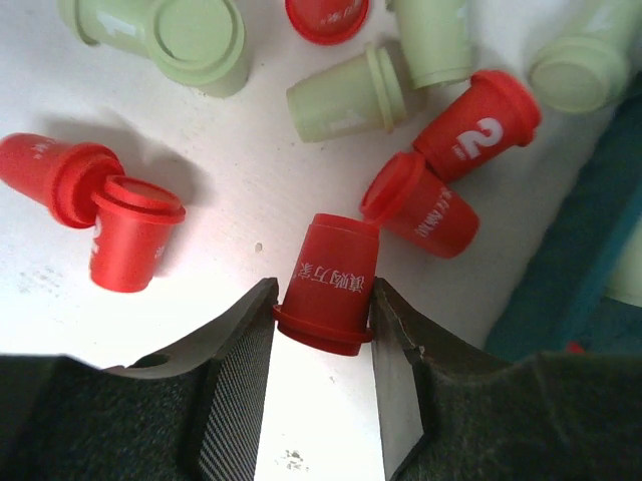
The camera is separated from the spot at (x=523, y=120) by 148 millimetres.
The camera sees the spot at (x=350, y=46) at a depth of 177 millimetres.
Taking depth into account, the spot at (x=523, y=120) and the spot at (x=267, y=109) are 107 millimetres apart.
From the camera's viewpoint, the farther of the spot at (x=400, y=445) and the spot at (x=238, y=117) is the spot at (x=238, y=117).
